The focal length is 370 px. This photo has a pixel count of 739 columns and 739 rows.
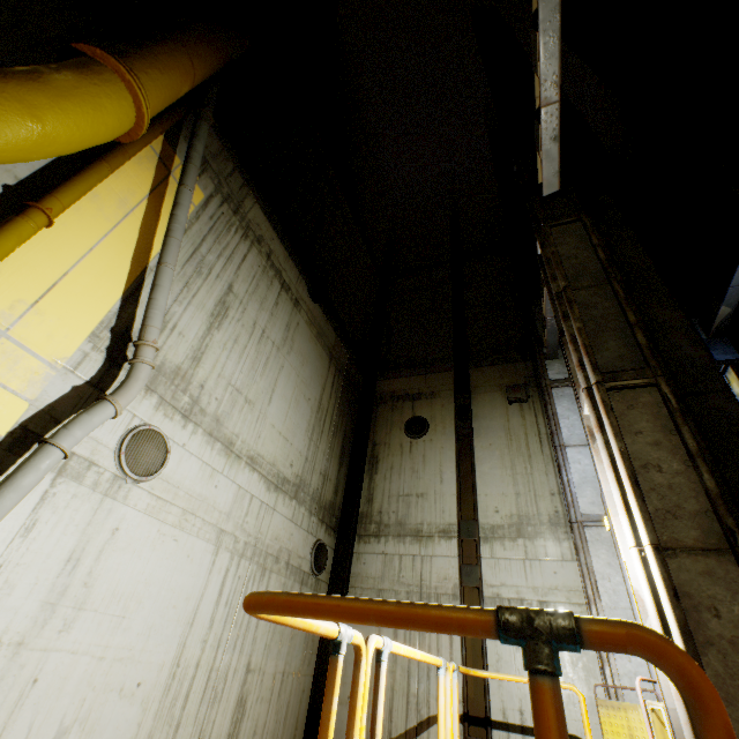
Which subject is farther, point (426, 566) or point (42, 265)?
point (426, 566)

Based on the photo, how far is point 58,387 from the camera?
450 cm

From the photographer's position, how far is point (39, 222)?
420 centimetres

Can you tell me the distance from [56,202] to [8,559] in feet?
13.1

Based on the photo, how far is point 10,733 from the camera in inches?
146

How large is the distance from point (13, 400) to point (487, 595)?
9.33 metres

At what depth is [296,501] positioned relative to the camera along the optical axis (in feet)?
28.9

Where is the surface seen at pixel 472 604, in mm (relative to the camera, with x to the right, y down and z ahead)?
(2358, 5361, 8430)

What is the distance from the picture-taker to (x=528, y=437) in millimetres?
10492

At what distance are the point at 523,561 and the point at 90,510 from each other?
8605 millimetres

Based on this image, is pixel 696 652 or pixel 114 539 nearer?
pixel 696 652

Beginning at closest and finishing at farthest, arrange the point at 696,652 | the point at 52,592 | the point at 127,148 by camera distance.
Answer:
the point at 696,652
the point at 52,592
the point at 127,148

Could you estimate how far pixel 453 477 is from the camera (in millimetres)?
10531

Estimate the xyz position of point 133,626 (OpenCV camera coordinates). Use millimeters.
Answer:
(-3155, 3433, 4938)

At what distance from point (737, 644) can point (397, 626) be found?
8.67 ft

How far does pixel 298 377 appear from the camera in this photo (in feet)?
31.8

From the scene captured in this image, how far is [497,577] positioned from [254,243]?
9681 mm

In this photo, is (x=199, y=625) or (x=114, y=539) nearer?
(x=114, y=539)

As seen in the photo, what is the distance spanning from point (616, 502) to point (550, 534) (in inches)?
268

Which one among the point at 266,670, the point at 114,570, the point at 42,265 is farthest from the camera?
the point at 266,670

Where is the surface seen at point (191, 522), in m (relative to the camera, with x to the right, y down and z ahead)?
(-2.90, 2.49, 6.00)

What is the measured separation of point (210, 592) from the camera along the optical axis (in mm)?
6172

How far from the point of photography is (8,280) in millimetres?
4184
